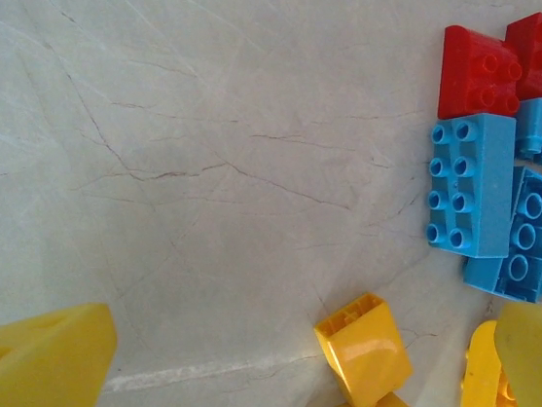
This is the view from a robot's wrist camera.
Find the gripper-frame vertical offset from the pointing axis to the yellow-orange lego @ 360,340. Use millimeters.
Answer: 60 millimeters down
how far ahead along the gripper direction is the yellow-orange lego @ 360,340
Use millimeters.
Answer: About 47 millimeters
